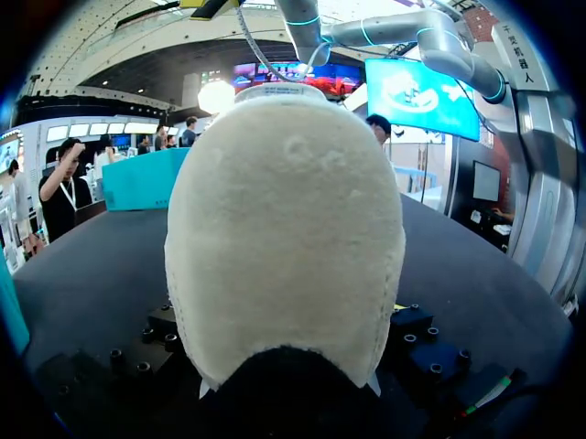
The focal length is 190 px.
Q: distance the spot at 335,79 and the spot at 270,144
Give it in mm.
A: About 6208 millimetres, straight-line.
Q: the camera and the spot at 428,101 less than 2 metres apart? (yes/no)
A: yes
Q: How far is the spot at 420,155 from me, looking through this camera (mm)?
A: About 2921 millimetres.
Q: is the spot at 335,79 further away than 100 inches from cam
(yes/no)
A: yes
